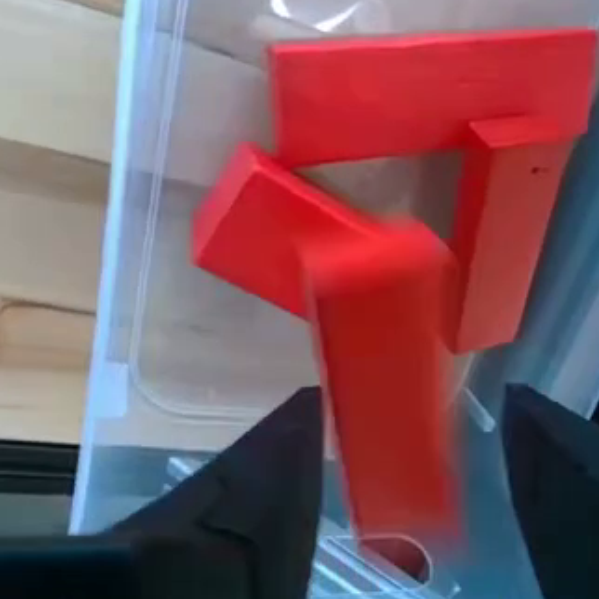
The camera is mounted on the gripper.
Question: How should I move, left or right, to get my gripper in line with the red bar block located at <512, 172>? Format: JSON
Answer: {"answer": "right"}

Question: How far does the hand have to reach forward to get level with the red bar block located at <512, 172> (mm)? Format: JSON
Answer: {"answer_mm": 70}

